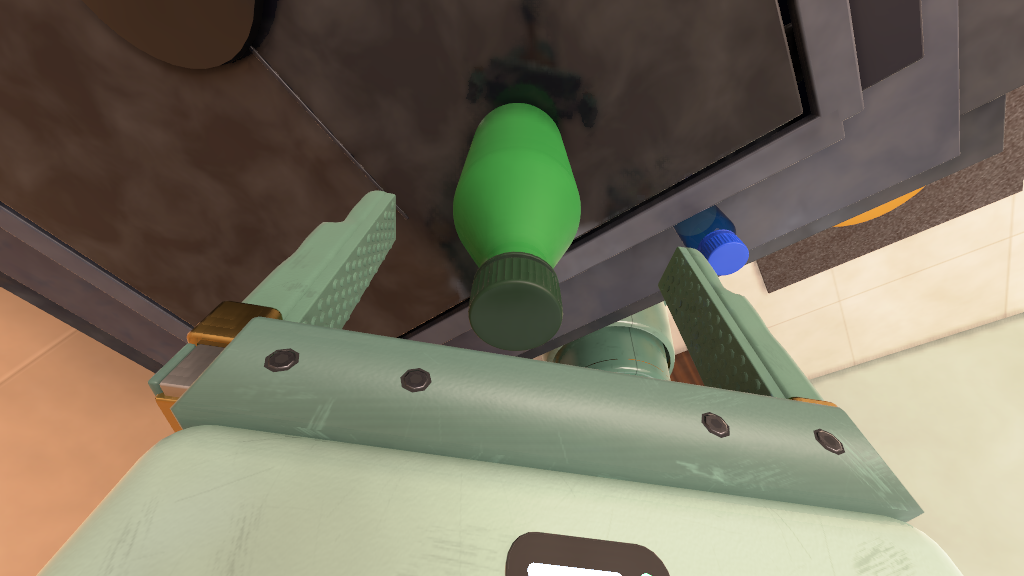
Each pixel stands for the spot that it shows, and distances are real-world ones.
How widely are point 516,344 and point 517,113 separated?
0.502 ft

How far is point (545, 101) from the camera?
0.245 m

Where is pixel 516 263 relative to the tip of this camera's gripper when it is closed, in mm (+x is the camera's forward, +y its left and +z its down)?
(-27, 8, 10)

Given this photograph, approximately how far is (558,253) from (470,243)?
0.124ft

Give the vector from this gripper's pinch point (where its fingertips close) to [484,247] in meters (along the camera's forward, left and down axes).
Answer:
(-0.003, 0.020, 0.002)

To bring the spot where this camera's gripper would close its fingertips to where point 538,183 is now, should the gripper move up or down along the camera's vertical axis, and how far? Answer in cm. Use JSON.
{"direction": "up", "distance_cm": 2.6}

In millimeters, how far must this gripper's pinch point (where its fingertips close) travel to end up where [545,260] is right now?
13

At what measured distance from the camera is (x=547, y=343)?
1.435 feet

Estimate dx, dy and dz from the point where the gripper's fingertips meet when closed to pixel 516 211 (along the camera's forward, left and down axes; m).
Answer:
(-0.003, 0.008, -0.012)

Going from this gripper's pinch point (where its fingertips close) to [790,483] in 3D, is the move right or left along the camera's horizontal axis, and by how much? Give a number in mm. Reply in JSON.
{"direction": "right", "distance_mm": 33}

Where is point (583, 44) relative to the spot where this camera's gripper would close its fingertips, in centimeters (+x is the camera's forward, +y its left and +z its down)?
(7.5, -3.4, -12.8)

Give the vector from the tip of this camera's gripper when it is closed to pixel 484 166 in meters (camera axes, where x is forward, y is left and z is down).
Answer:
(0.015, 0.022, -0.035)

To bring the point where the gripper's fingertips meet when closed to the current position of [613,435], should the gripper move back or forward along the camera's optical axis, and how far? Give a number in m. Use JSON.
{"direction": "back", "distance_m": 0.093}

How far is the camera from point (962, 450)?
4.145 ft

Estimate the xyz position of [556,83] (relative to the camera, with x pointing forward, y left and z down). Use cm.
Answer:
(23.9, -2.8, -13.0)

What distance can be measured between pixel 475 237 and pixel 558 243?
0.113 feet

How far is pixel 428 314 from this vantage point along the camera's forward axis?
359 millimetres

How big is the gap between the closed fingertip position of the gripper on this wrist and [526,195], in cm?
2.0

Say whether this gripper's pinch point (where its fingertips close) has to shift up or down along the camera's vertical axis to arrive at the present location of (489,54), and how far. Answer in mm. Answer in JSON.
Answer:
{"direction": "up", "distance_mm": 125}

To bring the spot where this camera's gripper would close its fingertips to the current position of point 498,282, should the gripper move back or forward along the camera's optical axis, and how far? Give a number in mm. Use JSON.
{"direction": "back", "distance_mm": 34}
